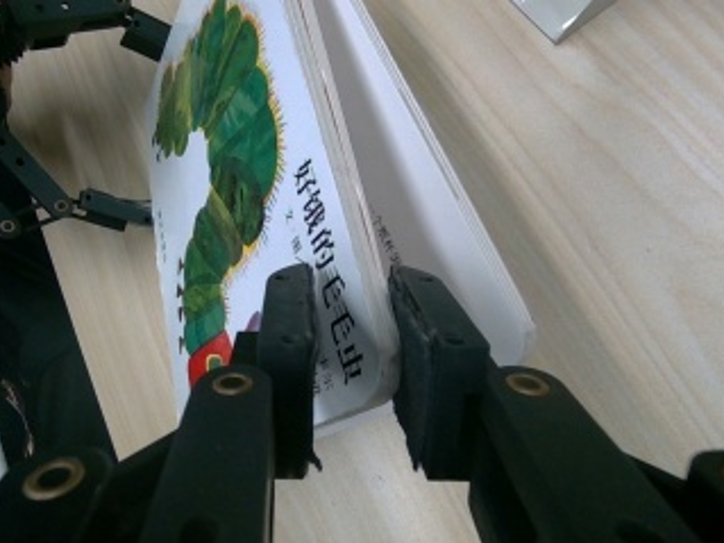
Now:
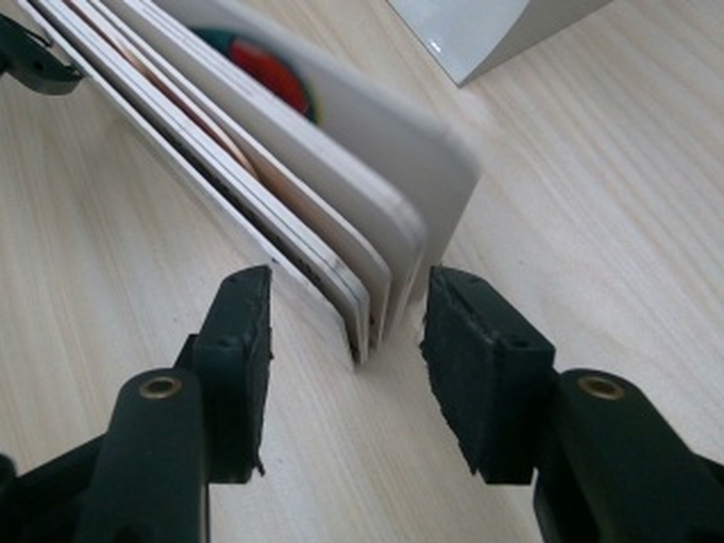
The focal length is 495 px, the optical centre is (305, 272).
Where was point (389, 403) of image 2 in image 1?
hidden
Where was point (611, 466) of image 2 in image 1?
on the gripper
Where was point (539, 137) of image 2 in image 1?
[665, 91]
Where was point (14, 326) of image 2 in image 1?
[120, 347]
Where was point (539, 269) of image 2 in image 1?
[672, 256]
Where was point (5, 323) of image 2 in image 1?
[112, 345]
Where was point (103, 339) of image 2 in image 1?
hidden
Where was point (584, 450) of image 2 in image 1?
on the gripper
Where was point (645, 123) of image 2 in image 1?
out of view
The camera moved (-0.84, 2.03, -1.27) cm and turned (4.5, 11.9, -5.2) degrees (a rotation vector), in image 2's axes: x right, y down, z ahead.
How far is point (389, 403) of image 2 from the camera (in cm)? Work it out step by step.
Match in image 1: hidden, so can't triangulate
Depth by eye ≈ 20.2 cm
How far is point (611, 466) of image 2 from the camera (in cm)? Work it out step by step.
Match in image 1: it moves with the camera, so can't triangulate
Depth by eye ≈ 5.5 cm
